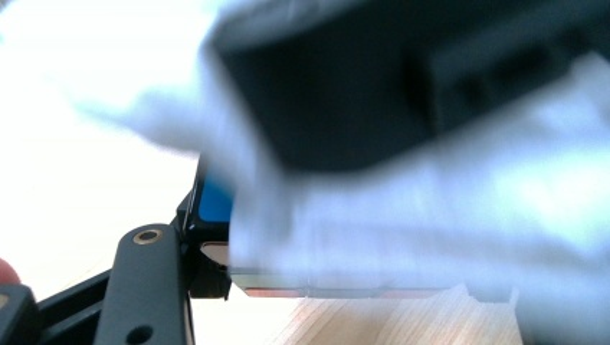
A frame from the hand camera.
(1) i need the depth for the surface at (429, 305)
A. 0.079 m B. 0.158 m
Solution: B.
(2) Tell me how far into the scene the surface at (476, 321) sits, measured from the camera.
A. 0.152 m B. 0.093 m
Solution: A.
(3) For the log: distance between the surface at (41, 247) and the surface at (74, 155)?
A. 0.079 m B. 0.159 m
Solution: A.
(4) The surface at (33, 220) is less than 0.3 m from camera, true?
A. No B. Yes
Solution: B.
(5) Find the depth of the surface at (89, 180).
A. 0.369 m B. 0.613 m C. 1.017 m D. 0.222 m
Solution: D.
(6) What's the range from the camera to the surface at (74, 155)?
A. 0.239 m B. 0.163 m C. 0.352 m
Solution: A.
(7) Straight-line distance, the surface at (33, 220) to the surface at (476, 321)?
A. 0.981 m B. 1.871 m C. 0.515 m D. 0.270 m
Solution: D.
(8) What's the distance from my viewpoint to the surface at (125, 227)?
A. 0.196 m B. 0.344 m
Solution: A.
